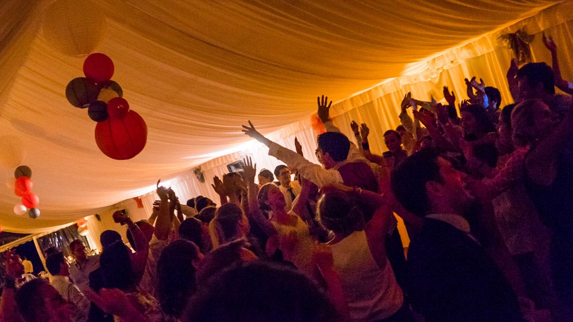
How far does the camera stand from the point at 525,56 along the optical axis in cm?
478

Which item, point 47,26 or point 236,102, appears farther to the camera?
point 236,102

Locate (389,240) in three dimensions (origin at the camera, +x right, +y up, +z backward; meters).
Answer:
(0.66, -0.51, -2.63)

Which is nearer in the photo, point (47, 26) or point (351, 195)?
point (351, 195)

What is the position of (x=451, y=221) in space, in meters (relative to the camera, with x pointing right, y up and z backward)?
(0.49, -0.18, -1.23)

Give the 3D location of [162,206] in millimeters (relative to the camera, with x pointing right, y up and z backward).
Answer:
(-942, -344, -3125)

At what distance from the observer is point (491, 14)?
13.3 ft

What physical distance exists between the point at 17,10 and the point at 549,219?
2967 millimetres

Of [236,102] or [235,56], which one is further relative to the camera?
[236,102]

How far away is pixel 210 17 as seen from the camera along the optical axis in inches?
132

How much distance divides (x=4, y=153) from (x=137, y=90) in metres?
1.83

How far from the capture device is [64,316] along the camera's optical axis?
6.88 feet

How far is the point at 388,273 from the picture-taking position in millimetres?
1813

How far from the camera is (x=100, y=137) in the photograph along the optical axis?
10.0 feet

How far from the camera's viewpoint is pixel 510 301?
46.4 inches

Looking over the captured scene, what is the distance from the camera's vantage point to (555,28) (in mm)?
4551

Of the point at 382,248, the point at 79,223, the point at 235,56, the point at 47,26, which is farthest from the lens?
the point at 79,223

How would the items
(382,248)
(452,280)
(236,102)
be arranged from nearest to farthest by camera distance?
(452,280) < (382,248) < (236,102)

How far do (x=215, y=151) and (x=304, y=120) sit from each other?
2122mm

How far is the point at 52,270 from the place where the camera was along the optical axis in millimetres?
3566

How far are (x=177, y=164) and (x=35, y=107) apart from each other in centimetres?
445

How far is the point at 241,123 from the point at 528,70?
16.2 ft

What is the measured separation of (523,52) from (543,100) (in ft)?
10.5
